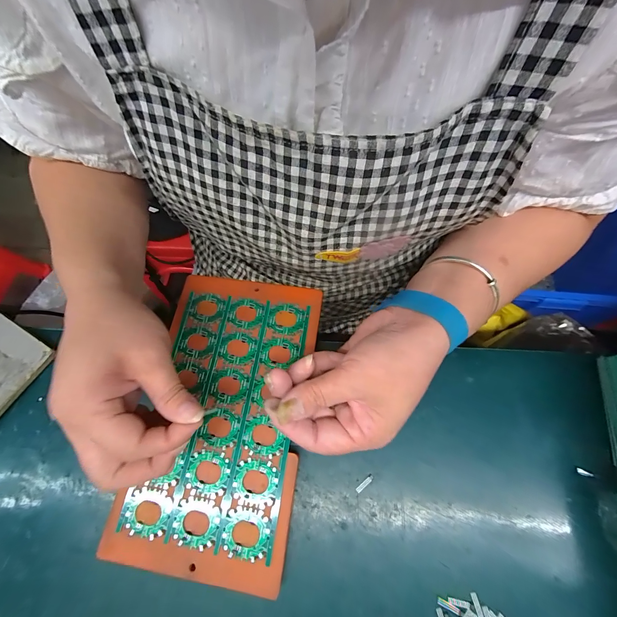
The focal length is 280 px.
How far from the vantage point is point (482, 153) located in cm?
16.5

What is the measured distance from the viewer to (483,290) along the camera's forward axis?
8.41 inches

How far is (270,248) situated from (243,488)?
193 mm

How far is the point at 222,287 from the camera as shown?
284mm

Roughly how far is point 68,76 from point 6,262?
1252 millimetres

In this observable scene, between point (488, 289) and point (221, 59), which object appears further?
point (488, 289)

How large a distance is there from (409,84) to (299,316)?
0.18 m

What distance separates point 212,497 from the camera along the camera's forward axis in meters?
0.22

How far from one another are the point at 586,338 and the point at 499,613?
0.51 metres

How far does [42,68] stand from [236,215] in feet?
0.47

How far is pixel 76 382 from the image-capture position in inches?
6.07

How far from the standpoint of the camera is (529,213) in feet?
0.79

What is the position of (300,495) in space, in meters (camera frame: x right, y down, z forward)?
(-0.007, 0.154, 0.230)

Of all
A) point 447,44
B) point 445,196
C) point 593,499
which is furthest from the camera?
point 593,499

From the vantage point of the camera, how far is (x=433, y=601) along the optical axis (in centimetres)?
20.4

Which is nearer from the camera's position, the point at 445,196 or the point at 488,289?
the point at 445,196

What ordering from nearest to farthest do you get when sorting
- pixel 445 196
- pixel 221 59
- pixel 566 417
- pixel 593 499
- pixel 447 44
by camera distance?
pixel 447 44, pixel 221 59, pixel 445 196, pixel 593 499, pixel 566 417

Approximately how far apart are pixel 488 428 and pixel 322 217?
0.22 metres

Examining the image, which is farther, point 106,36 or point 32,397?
point 32,397

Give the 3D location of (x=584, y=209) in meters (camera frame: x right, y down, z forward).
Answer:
(0.222, -0.080, 0.234)

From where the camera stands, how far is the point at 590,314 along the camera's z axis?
757 mm

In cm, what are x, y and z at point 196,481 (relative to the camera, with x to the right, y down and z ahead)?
(-8.9, 13.8, 22.1)

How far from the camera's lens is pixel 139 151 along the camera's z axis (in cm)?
20.5
